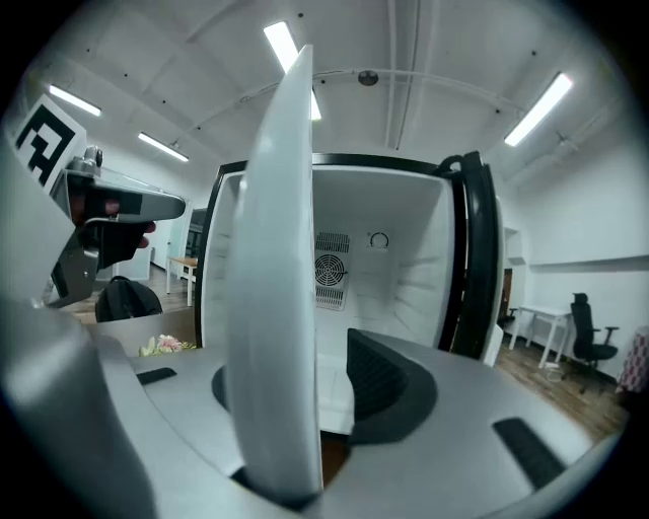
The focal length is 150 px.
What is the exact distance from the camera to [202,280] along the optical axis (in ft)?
0.723

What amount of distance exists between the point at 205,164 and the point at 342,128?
4.016 metres

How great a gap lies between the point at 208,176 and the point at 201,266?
4.952 meters

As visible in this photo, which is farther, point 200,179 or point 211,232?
point 200,179

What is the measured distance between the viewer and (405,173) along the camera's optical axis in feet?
0.592

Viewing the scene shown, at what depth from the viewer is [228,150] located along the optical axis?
298.8 centimetres

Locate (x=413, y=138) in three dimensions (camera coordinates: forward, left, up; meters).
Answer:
(2.058, -1.494, 2.057)

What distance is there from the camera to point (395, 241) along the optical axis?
362 mm

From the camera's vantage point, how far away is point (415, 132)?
1.923 m

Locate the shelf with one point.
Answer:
(272, 284)

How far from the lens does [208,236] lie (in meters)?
0.225

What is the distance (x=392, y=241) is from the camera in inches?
14.46

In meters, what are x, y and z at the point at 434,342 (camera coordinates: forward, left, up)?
(0.158, -0.138, -0.109)

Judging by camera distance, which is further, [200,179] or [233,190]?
[200,179]

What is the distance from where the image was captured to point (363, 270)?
1.241ft

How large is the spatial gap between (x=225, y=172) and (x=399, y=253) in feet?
1.321

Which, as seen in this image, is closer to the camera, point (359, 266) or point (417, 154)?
point (359, 266)

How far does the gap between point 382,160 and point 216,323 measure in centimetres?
38.3
